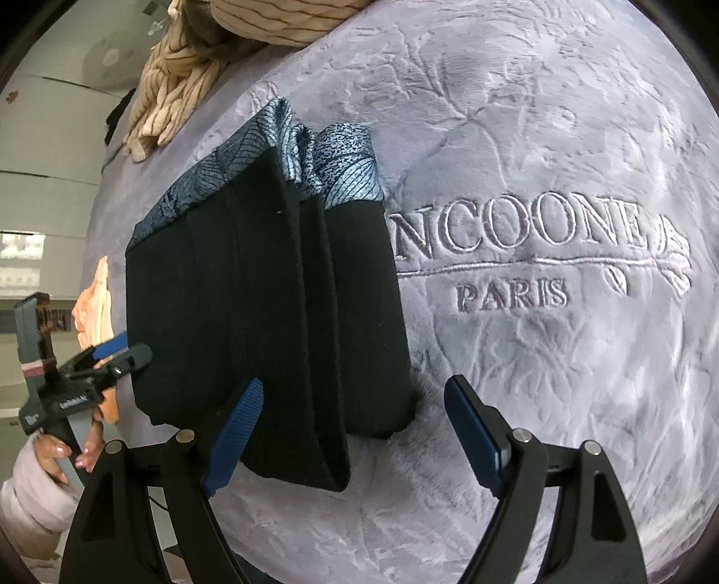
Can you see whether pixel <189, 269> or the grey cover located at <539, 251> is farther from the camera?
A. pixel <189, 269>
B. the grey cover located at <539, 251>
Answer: A
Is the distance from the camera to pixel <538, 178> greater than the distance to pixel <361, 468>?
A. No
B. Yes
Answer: A
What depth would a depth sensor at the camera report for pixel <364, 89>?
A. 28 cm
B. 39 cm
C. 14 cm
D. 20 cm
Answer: C
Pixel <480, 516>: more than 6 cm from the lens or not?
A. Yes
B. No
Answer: A
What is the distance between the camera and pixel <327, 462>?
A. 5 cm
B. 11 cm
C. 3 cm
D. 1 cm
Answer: B
